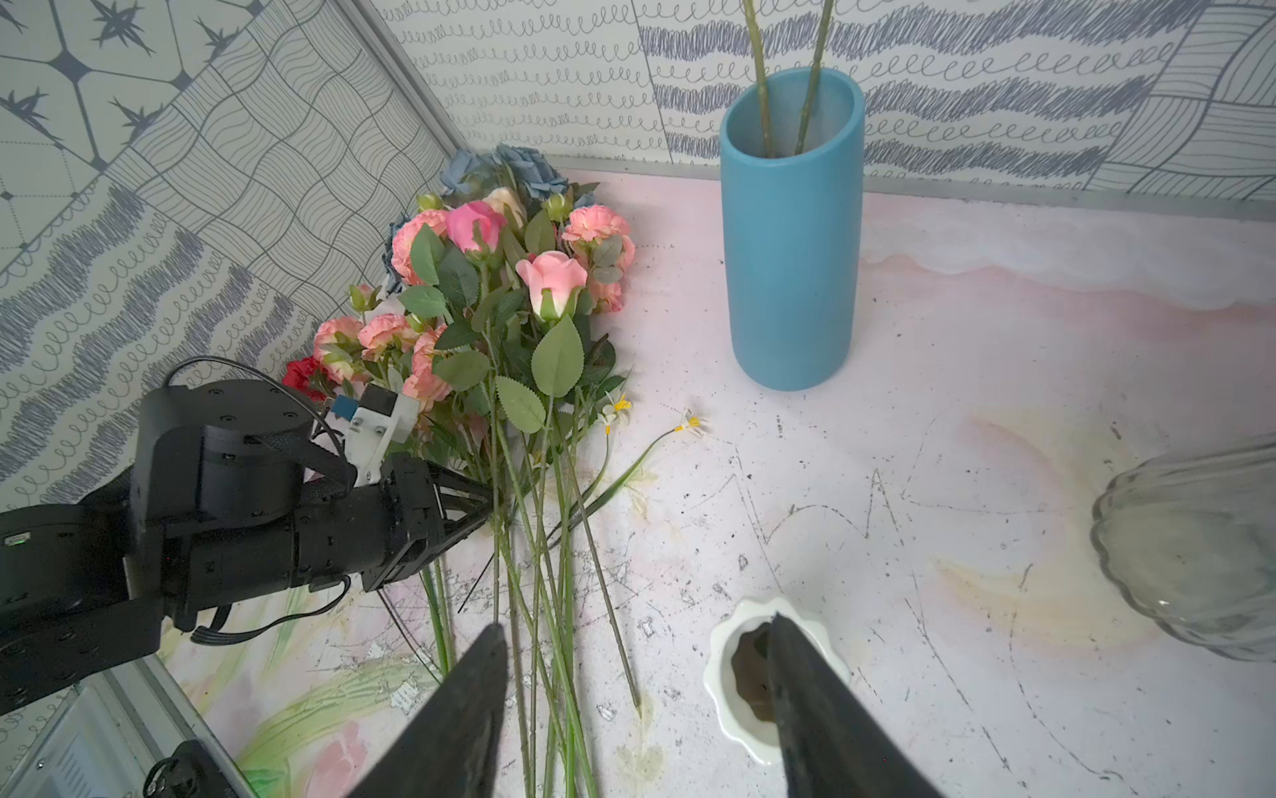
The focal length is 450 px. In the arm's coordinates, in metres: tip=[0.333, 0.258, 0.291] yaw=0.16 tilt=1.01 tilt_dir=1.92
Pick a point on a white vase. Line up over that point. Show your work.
White vase: pixel (717, 662)
Going straight down, the gripper lands at: (705, 655)
Gap right in the picture ≈ 0.004 m
Gap up in the picture ≈ -0.003 m
Picture right, in the arm's axes = (cos(yaw), sin(yaw)) = (cos(0.16), sin(0.16)) = (0.987, 0.159)
Picture up, in the arm's axes = (-sin(yaw), cos(yaw)) = (-0.159, 0.987)
Move = gap right × picture right + gap up × picture up = 0.004 × (0.987, 0.159) + (-0.003) × (-0.159, 0.987) = (0.004, -0.002) m
Goal = tip + move = (0.333, 0.258) + (0.004, -0.002) = (0.337, 0.256) m
Length of the move = √(0.004² + (-0.002)²) = 0.004 m
Lined up before moving (within 0.02 m)? 0.004 < 0.02, so yes
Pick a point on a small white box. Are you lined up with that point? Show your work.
Small white box: pixel (377, 422)
Going straight down, the gripper lands at: (705, 655)
Gap right in the picture ≈ -0.262 m
Gap up in the picture ≈ 0.155 m
Picture right, in the arm's axes = (cos(yaw), sin(yaw)) = (cos(0.16), sin(0.16)) = (0.987, 0.159)
Picture up, in the arm's axes = (-sin(yaw), cos(yaw)) = (-0.159, 0.987)
Move = gap right × picture right + gap up × picture up = -0.262 × (0.987, 0.159) + 0.155 × (-0.159, 0.987) = (-0.283, 0.111) m
Goal = tip + move = (0.333, 0.258) + (-0.283, 0.111) = (0.050, 0.369) m
Length of the move = √((-0.283)² + 0.111²) = 0.304 m
Lined up (within 0.02 m)? 0.304 ≥ 0.02, so no
